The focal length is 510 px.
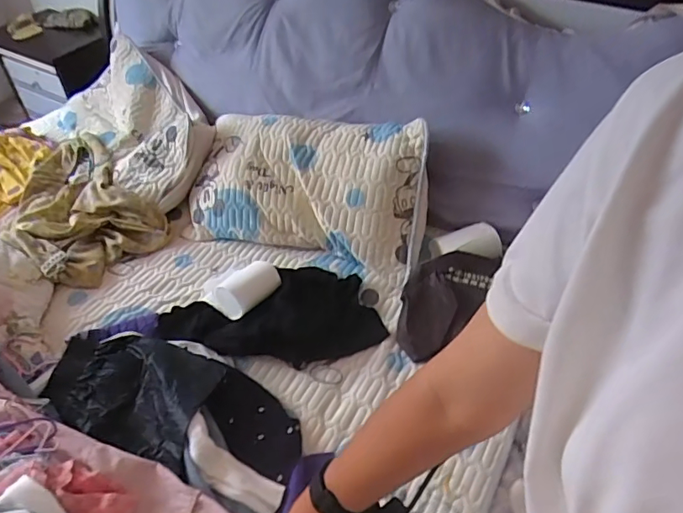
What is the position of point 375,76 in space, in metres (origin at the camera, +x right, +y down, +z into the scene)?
(0.082, -0.448, 1.275)

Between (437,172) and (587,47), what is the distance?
401mm

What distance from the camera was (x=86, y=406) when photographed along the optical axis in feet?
3.085

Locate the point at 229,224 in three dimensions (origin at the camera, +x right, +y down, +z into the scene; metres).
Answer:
(-0.291, -0.084, 1.312)

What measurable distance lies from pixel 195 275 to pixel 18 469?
1.936 ft

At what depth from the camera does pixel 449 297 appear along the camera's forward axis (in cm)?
108.2

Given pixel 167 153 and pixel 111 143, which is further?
pixel 111 143

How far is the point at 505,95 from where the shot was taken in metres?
1.169

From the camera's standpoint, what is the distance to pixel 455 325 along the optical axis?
3.524ft

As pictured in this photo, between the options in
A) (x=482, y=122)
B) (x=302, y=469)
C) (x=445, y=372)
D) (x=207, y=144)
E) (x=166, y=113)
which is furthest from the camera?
(x=166, y=113)

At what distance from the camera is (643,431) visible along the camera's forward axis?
0.723 ft

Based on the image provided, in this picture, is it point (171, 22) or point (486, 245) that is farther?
point (171, 22)

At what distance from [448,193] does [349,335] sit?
42.5 centimetres

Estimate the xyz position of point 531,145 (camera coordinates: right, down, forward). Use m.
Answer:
(0.428, -0.250, 1.181)

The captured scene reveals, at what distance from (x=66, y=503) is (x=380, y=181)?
0.863m

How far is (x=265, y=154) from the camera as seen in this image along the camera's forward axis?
130.8 cm

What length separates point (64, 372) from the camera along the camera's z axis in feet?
3.259

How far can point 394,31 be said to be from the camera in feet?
3.872

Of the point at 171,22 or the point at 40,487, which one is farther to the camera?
the point at 171,22

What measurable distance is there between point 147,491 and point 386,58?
3.425 ft

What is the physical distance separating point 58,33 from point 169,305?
1.663m

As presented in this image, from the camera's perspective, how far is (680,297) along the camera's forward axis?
213 millimetres

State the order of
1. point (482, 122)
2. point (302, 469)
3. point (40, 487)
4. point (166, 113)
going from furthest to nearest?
point (166, 113) > point (482, 122) > point (302, 469) > point (40, 487)
